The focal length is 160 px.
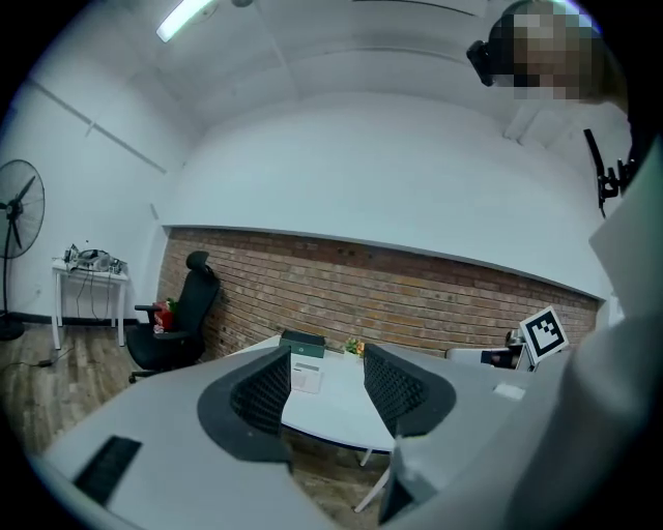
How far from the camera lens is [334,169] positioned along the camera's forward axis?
3.155 feet

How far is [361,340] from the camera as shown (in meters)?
0.889

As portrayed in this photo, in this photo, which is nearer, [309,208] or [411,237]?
[411,237]

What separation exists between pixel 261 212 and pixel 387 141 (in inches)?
40.21

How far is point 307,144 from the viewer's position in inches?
41.87

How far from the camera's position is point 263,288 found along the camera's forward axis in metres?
1.103

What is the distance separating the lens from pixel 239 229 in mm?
1133

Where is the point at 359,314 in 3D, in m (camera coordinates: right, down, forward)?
(0.181, 0.308, 0.923)

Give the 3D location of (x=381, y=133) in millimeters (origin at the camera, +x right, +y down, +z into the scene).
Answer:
(363, -930, 888)

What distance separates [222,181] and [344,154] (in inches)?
47.06

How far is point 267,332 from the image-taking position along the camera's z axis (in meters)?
1.028

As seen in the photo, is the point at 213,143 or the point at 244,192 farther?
the point at 213,143

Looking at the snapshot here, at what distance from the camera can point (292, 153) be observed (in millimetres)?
1084

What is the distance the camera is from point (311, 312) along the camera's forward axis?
99.1 centimetres

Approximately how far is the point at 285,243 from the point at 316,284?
1.277ft

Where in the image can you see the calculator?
[306,375]

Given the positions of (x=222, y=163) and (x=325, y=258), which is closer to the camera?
(x=325, y=258)

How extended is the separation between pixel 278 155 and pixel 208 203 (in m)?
0.819
